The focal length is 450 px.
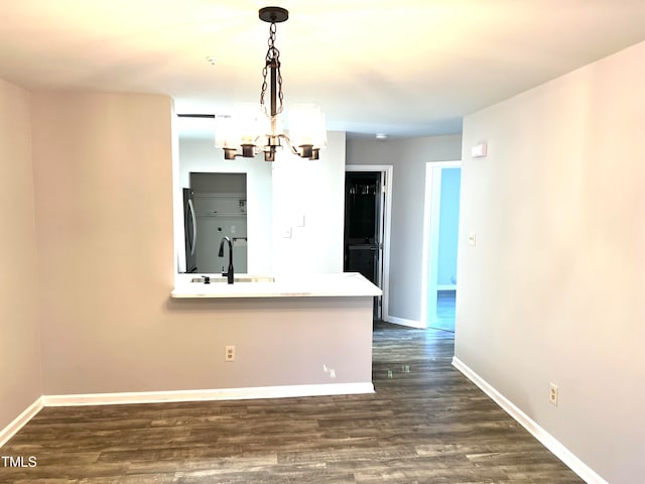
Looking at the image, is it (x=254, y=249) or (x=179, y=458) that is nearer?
(x=179, y=458)

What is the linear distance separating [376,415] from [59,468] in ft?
6.48

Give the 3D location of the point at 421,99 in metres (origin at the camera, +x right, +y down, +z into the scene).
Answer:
(0.72, -1.04, 3.28)

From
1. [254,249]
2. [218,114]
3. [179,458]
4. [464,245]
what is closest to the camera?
[218,114]

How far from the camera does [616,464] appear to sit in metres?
2.28

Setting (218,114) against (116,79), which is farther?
(116,79)

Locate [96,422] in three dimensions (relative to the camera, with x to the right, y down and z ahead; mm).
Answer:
(-1533, 1225, 3059)

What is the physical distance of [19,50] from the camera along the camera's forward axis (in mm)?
2232

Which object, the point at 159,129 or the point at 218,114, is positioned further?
the point at 159,129

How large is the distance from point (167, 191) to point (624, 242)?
285 centimetres

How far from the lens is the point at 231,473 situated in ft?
8.23

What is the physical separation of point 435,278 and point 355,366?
7.79 feet

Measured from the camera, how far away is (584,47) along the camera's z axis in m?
2.19

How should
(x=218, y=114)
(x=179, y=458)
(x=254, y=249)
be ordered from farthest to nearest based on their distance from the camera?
(x=254, y=249), (x=179, y=458), (x=218, y=114)

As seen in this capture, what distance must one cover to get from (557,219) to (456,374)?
185 cm

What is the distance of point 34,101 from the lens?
3119mm

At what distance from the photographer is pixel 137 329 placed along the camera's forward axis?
3352mm

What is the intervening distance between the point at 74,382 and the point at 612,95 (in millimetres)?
3898

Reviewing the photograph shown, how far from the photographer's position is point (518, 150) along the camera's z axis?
10.4ft

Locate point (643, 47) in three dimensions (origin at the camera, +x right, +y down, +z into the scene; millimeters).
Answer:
(1502, -908, 2113)

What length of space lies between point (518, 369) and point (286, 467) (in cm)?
173

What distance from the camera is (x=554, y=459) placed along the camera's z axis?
267 cm

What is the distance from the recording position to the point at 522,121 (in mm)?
3115
